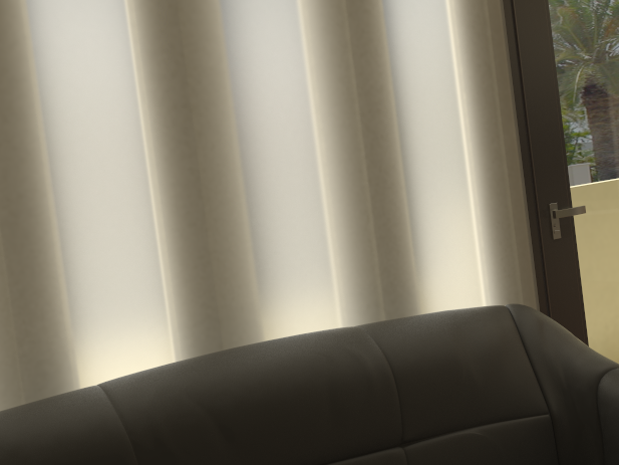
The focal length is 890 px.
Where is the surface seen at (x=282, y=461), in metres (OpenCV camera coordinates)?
(-0.06, 0.56, 2.19)

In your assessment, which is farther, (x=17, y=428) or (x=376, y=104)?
(x=376, y=104)

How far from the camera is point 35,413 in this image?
208cm

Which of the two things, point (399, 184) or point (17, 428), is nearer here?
point (17, 428)

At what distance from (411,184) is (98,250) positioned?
1022mm

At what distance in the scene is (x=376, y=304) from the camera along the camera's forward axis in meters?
2.80

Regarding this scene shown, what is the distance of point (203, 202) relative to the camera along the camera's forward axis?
2547 millimetres

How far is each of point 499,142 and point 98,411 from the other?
164 cm

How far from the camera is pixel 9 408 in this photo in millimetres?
2314

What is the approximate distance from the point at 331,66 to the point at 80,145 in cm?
81

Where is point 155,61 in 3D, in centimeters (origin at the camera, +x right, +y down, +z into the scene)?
(-43, -47, 249)

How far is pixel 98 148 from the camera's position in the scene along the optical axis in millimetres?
2415

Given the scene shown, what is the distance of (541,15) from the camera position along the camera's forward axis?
125 inches

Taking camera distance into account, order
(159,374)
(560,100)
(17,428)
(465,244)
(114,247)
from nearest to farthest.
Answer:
(17,428)
(159,374)
(114,247)
(465,244)
(560,100)

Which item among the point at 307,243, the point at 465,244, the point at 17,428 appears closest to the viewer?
the point at 17,428

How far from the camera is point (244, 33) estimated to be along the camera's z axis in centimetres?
261

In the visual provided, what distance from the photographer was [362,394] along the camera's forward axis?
231 centimetres

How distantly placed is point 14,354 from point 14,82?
69 cm

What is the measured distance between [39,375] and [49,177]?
511mm

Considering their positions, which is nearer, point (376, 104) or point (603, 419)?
point (603, 419)

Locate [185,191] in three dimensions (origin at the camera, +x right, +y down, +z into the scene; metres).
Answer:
(-0.35, -0.12, 2.52)

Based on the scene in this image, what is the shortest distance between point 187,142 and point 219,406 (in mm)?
773

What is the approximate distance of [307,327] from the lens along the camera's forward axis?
270 cm
